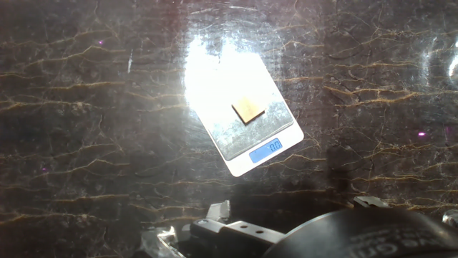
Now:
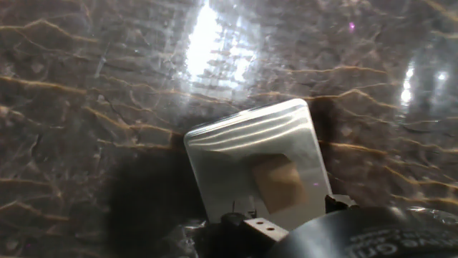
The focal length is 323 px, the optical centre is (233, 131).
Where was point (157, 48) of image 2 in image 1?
[160, 46]
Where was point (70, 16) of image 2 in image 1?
[107, 39]
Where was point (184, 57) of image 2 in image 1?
[178, 47]
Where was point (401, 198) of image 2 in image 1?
[344, 105]
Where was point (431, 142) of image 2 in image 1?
[355, 62]
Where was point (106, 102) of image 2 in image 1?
[137, 85]
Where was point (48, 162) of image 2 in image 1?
[110, 130]
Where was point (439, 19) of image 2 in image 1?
out of view
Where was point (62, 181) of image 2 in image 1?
[121, 140]
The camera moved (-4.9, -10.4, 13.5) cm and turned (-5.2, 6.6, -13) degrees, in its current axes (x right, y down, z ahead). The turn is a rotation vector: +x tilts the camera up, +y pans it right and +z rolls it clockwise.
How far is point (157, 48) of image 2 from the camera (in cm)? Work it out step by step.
Match in image 1: (160, 46)
Lens distortion: small
With the camera's turn undone = (160, 46) rotated by (5.2, -6.6, 13) degrees = (143, -9)
Shift in y = -9 - 48 = -57 px
Pixels from centre = -9 - 131 = -140 px
Depth = (focal length × move down - pixels from centre × move ahead) / shift = (323 × (-10.4) - (-140) × 13.5) / (-57) = (-3359.2 - (-1890)) / (-57) = -1469.2 / (-57) = 25.8 cm
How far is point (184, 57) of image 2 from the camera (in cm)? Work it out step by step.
Match in image 1: (178, 47)
Lens distortion: small
With the camera's turn undone = (178, 47) rotated by (5.2, -6.6, 13) degrees = (162, -3)
Shift in y = -3 - 57 = -60 px
Pixels from centre = -3 - 131 = -134 px
Depth = (focal length × move down - pixels from centre × move ahead) / shift = (323 × (-10.4) - (-134) × 13.5) / (-60) = (-3359.2 - (-1809)) / (-60) = -1550.2 / (-60) = 25.8 cm
